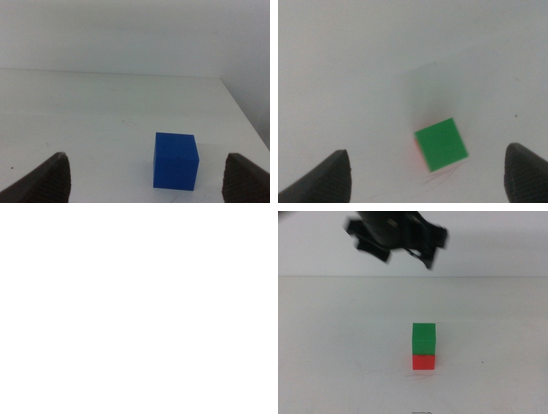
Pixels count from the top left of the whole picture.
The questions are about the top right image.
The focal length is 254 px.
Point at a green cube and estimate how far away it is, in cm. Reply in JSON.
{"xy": [442, 143], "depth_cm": 28.5}
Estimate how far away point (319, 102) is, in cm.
40.4
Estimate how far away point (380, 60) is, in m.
0.421
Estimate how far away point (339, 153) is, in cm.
11.1
